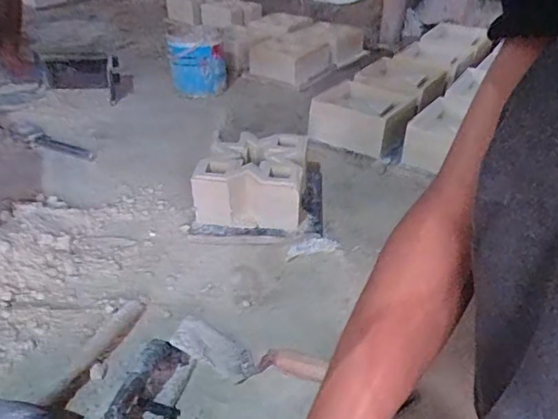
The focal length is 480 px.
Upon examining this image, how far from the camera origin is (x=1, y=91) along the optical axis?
1445 mm

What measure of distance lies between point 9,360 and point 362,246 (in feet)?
1.94

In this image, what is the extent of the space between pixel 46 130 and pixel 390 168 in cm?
83.9

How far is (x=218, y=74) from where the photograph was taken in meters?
1.56

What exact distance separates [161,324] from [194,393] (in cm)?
14.2

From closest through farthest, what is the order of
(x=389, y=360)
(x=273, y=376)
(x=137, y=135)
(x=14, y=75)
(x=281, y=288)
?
(x=389, y=360), (x=273, y=376), (x=281, y=288), (x=137, y=135), (x=14, y=75)

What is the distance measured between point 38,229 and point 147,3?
1538 mm

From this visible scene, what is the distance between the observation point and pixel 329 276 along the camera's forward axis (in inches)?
32.89

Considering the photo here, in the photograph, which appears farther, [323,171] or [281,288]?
[323,171]

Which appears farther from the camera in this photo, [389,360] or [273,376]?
[273,376]

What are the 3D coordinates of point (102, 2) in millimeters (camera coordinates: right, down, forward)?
(-790, -929, 2151)

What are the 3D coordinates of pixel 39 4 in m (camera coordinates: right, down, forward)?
(-1.048, -0.897, 2.098)

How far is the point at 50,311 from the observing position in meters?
0.73

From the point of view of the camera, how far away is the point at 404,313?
344 mm

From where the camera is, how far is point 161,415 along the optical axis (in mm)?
600

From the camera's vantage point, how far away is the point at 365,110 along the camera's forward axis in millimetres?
1237

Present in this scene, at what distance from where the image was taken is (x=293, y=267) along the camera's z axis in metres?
0.85

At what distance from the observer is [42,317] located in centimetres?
71.9

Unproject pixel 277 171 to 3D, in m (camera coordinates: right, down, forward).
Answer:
(-0.002, -0.072, 0.900)

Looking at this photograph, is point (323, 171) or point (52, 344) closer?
point (52, 344)

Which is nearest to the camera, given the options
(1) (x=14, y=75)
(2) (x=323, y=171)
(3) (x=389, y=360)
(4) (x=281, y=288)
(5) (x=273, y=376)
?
(3) (x=389, y=360)

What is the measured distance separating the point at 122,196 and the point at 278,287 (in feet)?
1.29

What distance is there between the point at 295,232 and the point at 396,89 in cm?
64.3
